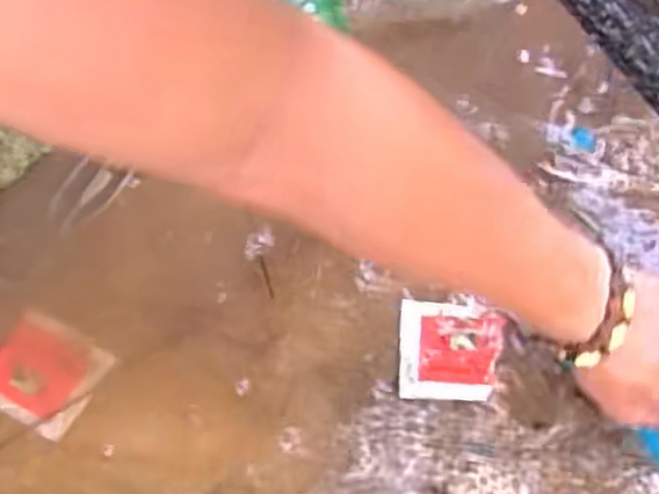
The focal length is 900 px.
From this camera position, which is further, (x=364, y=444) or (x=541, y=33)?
(x=541, y=33)

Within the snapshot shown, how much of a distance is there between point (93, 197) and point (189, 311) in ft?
0.346

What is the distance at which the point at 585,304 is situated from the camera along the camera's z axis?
41.5 cm

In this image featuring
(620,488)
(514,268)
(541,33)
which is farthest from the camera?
(541,33)

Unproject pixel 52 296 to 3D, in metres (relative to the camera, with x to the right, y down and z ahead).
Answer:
(-0.185, 0.033, 0.608)

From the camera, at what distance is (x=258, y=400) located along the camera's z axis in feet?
1.914

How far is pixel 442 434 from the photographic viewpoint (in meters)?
0.563

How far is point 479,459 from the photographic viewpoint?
557mm

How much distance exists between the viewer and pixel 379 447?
1.855 feet

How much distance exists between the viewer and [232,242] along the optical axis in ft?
1.992

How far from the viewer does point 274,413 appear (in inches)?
22.85

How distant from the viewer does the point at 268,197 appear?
31.8cm

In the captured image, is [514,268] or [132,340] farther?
[132,340]

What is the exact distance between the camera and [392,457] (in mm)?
563

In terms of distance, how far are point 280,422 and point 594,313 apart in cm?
23.6

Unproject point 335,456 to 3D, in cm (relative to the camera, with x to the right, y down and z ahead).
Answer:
(0.4, 13.2, 56.7)

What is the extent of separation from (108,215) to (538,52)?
32.3 cm

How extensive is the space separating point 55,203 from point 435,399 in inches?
11.45

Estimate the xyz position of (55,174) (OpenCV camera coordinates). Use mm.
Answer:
(-190, -50, 628)

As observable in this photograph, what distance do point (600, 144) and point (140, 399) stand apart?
0.357m

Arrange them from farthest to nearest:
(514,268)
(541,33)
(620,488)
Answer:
(541,33) → (620,488) → (514,268)

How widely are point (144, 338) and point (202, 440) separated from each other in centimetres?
7.9

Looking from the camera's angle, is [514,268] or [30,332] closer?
[514,268]
